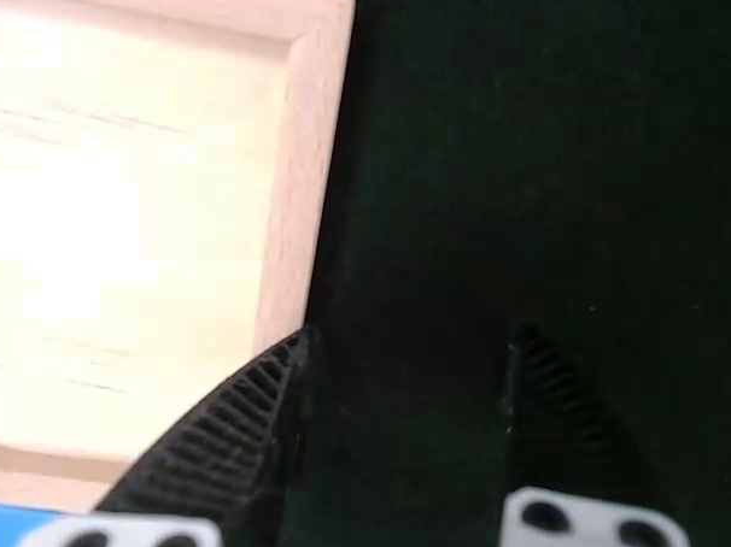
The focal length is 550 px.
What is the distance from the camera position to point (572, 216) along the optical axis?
12.2cm

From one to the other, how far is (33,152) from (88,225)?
1.8 cm

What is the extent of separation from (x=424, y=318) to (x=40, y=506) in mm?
106

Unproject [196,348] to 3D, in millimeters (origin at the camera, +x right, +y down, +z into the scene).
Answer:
(-40, 18, 128)

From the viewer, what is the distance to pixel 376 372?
0.429ft

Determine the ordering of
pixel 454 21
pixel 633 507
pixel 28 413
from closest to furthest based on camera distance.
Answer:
pixel 633 507 → pixel 454 21 → pixel 28 413

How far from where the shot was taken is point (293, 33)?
10.7 cm

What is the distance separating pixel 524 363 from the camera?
113mm

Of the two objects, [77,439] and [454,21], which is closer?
[454,21]

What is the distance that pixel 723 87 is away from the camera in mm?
114

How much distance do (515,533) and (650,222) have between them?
0.262 ft

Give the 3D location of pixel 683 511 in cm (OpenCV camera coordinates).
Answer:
(8.5, 6.4, 14.8)

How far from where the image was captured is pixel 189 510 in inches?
3.13

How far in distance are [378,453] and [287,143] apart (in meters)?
0.079

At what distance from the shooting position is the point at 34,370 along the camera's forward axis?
0.129 meters

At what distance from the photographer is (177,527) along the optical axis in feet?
0.246

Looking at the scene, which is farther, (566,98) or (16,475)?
(16,475)

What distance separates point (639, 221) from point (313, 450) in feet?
0.309

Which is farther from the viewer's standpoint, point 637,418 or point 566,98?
point 637,418

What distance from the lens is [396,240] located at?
0.121m

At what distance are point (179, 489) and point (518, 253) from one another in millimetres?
83

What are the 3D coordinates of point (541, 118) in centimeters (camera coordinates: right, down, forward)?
(3.7, -3.3, 11.5)

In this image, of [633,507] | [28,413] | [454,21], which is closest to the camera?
[633,507]
